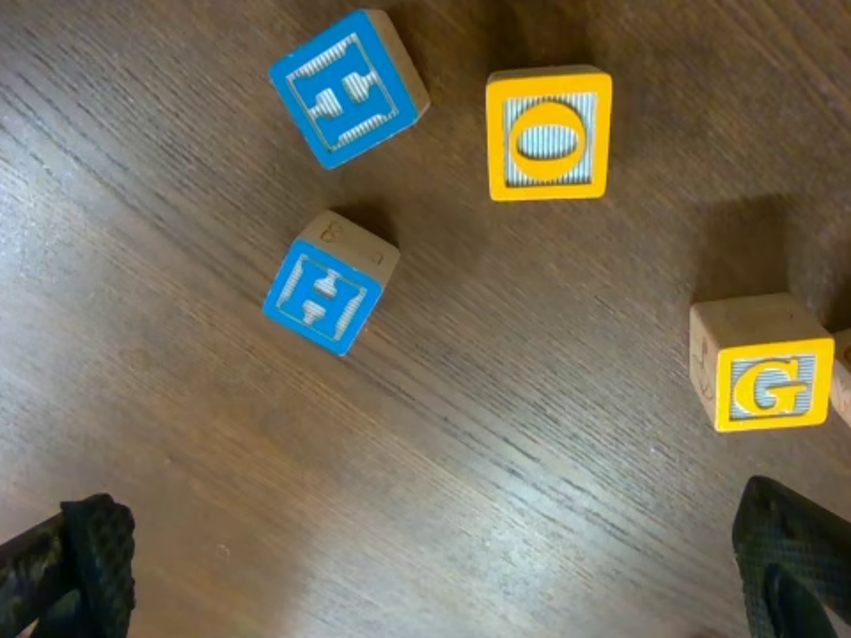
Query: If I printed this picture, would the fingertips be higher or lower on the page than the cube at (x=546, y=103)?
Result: lower
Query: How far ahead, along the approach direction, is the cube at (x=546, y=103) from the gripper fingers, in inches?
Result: 3.1 inches
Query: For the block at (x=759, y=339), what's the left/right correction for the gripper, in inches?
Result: right by 3.9 inches
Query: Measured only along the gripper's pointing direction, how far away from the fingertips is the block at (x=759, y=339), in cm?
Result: 7.4 centimeters
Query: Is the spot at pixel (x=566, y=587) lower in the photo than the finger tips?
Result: yes
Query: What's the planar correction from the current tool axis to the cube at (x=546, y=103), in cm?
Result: right by 3.3 centimeters, up by 5.8 centimeters
